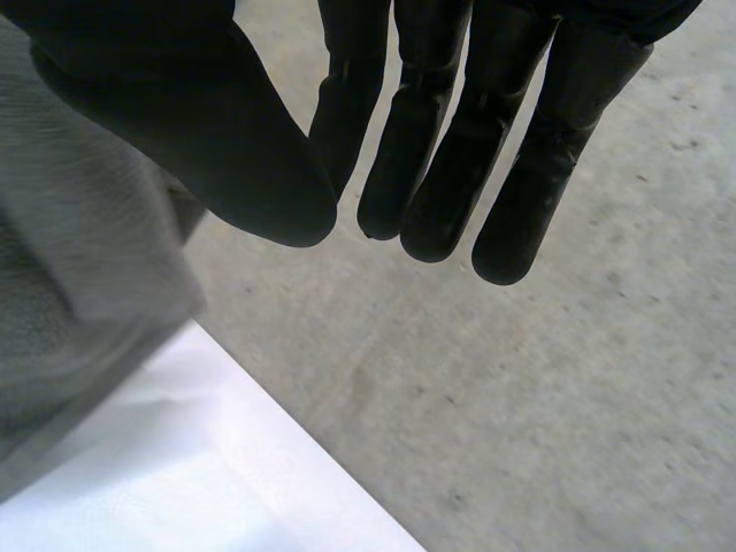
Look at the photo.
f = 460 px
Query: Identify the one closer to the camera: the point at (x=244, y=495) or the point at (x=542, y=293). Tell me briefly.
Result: The point at (x=244, y=495) is closer to the camera.
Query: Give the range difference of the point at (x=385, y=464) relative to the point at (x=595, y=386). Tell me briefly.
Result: I'd say 0.082 m.
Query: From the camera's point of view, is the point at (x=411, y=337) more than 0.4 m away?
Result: Yes
